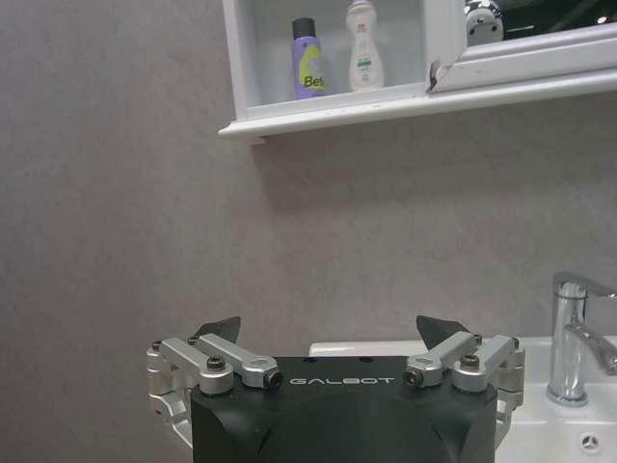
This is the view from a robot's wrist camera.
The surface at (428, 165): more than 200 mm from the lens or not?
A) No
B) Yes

B

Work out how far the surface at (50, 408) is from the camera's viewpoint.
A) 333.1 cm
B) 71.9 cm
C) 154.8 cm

B

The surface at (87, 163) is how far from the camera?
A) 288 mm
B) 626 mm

B

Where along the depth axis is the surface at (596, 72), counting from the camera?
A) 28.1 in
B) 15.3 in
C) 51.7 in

B

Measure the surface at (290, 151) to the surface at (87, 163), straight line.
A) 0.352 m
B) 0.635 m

A

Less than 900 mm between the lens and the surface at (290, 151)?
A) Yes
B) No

A

